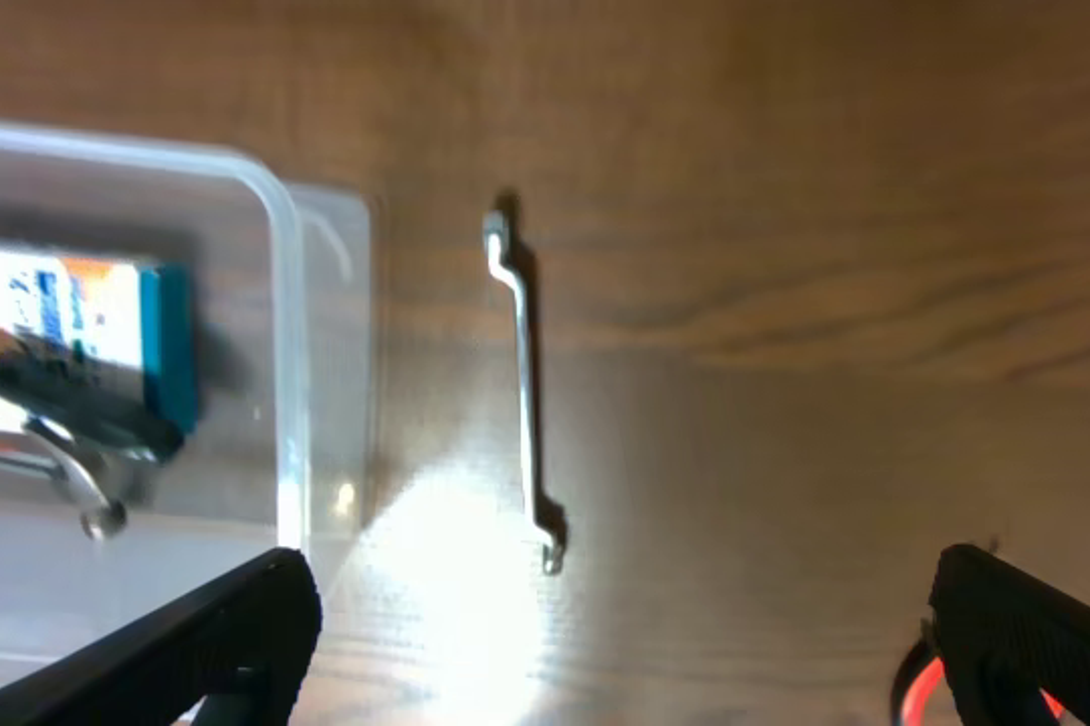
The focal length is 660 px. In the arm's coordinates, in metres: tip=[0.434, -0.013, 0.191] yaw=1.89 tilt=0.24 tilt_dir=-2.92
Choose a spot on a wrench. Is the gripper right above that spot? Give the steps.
Wrench: at (499, 234)
Where the gripper would land: (604, 355)
Gap right in the picture: about -0.043 m
Gap up in the picture: about 0.053 m
Picture right, in the arm's axes = (cos(yaw), sin(yaw)) = (cos(1.89), sin(1.89)) = (-0.314, 0.949)
Picture up, in the arm's axes = (-sin(yaw), cos(yaw)) = (-0.949, -0.314)
Move = gap right * picture right + gap up * picture up = -0.043 * (-0.314, 0.949) + 0.053 * (-0.949, -0.314) = (-0.037, -0.057) m
New position = tip + move = (0.434, -0.013) + (-0.037, -0.057) = (0.397, -0.070) m
Length of the move = sqrt((-0.037)^2 + (-0.057)^2) = 0.068 m
Lined up (within 0.02 m)? 0.068 >= 0.02, so no
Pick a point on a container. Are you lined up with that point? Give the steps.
Container: at (85, 192)
Where the gripper would land: (604, 355)
Gap right in the picture: about -0.219 m
Gap up in the picture: about 0.070 m
Picture right, in the arm's axes = (cos(yaw), sin(yaw)) = (cos(1.89), sin(1.89)) = (-0.314, 0.949)
Picture up, in the arm's axes = (-sin(yaw), cos(yaw)) = (-0.949, -0.314)
Move = gap right * picture right + gap up * picture up = -0.219 * (-0.314, 0.949) + 0.070 * (-0.949, -0.314) = (0.002, -0.230) m
New position = tip + move = (0.434, -0.013) + (0.002, -0.230) = (0.436, -0.243) m
Length of the move = sqrt(0.002^2 + (-0.230)^2) = 0.230 m
Lined up (within 0.02 m)? 0.230 >= 0.02, so no
